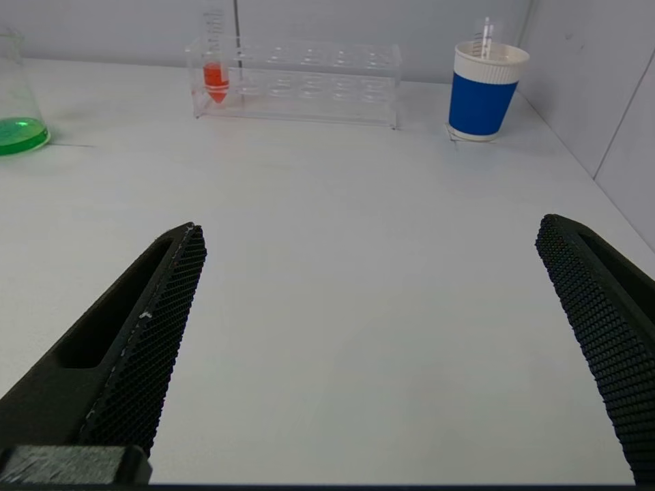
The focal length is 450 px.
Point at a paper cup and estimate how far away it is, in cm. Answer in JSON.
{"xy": [486, 77], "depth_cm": 45.0}
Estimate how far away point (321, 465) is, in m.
0.21
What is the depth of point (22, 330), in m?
0.26
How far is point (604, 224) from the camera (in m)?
0.39
